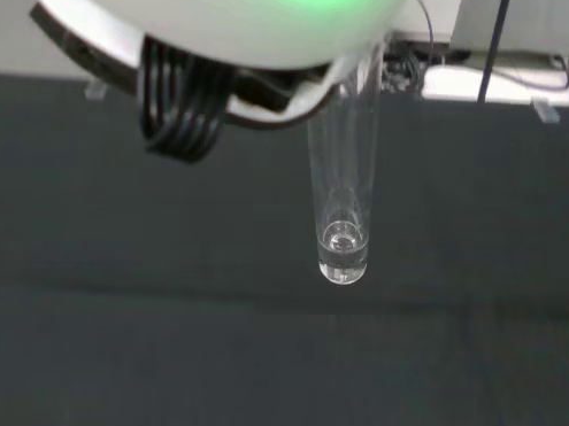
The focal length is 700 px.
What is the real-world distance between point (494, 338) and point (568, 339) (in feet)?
0.177

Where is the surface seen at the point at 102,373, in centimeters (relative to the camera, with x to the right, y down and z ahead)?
(-12.3, 10.9, 47.1)

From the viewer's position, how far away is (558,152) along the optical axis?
29.23 inches

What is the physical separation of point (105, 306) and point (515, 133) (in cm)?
47.9

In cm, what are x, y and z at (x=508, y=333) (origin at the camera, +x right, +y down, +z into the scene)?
(16.5, 8.9, 52.8)

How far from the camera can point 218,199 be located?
2.105ft

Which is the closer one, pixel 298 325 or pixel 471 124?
pixel 298 325

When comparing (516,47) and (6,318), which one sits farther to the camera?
(516,47)

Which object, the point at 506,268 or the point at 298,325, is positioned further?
the point at 506,268

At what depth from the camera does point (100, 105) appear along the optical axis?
0.766 meters

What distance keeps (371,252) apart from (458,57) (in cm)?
210.1

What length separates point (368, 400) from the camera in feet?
1.539

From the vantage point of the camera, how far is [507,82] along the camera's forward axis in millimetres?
2452

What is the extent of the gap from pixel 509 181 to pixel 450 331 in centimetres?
22.6

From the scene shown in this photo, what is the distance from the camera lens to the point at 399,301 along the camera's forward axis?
1.796ft

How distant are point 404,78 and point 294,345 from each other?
210.2cm

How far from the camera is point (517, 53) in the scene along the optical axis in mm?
2607

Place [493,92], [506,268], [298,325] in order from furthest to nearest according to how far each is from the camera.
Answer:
[493,92]
[506,268]
[298,325]

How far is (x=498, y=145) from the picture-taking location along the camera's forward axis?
748mm

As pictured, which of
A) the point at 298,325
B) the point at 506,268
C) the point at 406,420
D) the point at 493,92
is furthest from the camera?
the point at 493,92

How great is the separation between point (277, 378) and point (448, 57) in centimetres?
224.7

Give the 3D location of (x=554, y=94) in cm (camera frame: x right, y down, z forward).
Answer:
(89.1, -39.2, 238.8)

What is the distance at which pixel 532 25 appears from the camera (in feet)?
8.152
